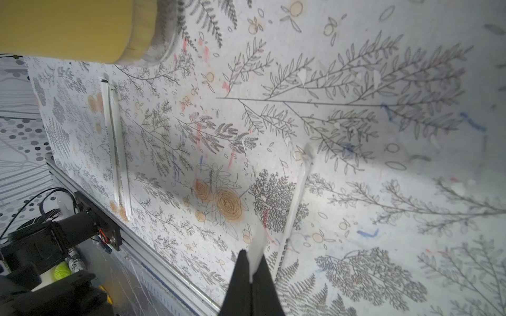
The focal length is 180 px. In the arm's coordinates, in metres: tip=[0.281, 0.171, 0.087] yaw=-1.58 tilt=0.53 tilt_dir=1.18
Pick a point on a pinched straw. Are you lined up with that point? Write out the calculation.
Pinched straw: at (257, 246)
Going straight down, the gripper lands at: (290, 200)
Offset right in the picture: about 0.003 m
Offset up in the picture: about 0.007 m (measured in the arm's xy plane; from this camera angle, the point appears below the landing spot)
Picture right, in the arm's axes = (cos(yaw), sin(yaw)) = (cos(-1.58), sin(-1.58)) = (-0.009, -1.000)
Picture up, in the arm's axes = (-sin(yaw), cos(yaw)) = (1.000, -0.009)
Move = offset right * picture right + offset up * picture up = 0.003 * (-0.009, -1.000) + 0.007 * (1.000, -0.009) = (0.007, -0.003) m
New position = tip + move = (0.281, 0.171) + (0.007, -0.003) = (0.288, 0.168) m
Length of the move = sqrt(0.007^2 + (-0.003)^2) = 0.008 m
Lined up (within 0.02 m)? 0.008 < 0.02, so yes
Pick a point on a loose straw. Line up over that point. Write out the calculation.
Loose straw: at (297, 202)
Going straight down, the gripper lands at: (290, 200)
Offset right in the picture: about 0.007 m
Offset up in the picture: about 0.001 m
Picture right, in the arm's axes = (cos(yaw), sin(yaw)) = (cos(-1.58), sin(-1.58)) = (-0.009, -1.000)
Picture up, in the arm's axes = (-sin(yaw), cos(yaw)) = (1.000, -0.009)
Move = offset right * picture right + offset up * picture up = 0.007 * (-0.009, -1.000) + 0.001 * (1.000, -0.009) = (0.001, -0.007) m
New position = tip + move = (0.281, 0.171) + (0.001, -0.007) = (0.282, 0.164) m
Length of the move = sqrt(0.001^2 + (-0.007)^2) = 0.007 m
Lined up before the move (within 0.02 m)? 0.007 < 0.02, so yes
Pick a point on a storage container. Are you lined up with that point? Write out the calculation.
Storage container: at (68, 27)
Going straight down, the gripper lands at: (290, 200)
Offset right in the picture: about -0.130 m
Offset up in the picture: about 0.119 m
Picture right, in the arm's axes = (cos(yaw), sin(yaw)) = (cos(-1.58), sin(-1.58)) = (-0.009, -1.000)
Picture up, in the arm's axes = (-sin(yaw), cos(yaw)) = (1.000, -0.009)
Move = offset right * picture right + offset up * picture up = -0.130 * (-0.009, -1.000) + 0.119 * (1.000, -0.009) = (0.120, 0.129) m
New position = tip + move = (0.281, 0.171) + (0.120, 0.129) = (0.401, 0.300) m
Length of the move = sqrt(0.120^2 + 0.129^2) = 0.176 m
Lined up (within 0.02 m)? 0.176 >= 0.02, so no
